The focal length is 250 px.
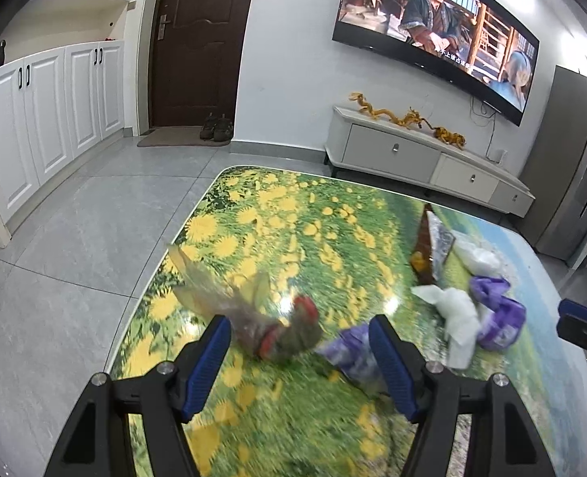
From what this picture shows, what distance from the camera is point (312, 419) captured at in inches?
4.52

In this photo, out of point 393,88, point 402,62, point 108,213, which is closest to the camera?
point 108,213

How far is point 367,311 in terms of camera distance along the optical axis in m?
0.181

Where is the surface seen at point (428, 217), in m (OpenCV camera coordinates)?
(0.146, -0.025, 0.241)

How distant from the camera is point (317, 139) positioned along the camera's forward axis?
1498 mm

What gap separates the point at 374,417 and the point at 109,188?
154.5cm

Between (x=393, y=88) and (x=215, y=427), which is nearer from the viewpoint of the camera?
(x=215, y=427)

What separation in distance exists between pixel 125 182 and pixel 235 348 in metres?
1.466

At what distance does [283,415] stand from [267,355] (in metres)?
0.039

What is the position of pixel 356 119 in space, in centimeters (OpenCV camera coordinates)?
(31.6, -61.0, 112.7)

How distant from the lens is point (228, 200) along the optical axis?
0.889 ft

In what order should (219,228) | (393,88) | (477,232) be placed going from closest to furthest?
1. (219,228)
2. (477,232)
3. (393,88)

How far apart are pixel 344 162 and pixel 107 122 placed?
1.907 meters

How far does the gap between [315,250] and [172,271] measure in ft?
0.419

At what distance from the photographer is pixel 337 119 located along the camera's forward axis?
1261mm

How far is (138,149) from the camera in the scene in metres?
1.543

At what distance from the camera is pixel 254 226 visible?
0.241 meters

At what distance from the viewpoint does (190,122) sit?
1.954 m

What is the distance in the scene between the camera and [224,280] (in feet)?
0.609

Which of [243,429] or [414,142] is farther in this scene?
[414,142]

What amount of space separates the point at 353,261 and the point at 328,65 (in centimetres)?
141.6

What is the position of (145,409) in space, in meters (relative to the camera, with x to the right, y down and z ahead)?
(-0.043, 0.047, 0.048)

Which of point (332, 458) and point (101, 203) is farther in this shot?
point (101, 203)
